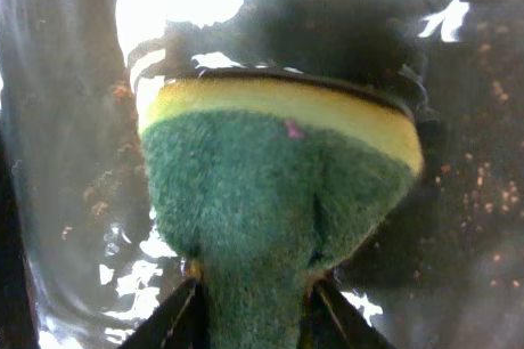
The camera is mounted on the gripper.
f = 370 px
the sponge at (x=270, y=176) distance to camera (metres):
0.08
the sponge at (x=270, y=176) alignment move from the tool axis (metres):
right: 0.00 / up: 0.03
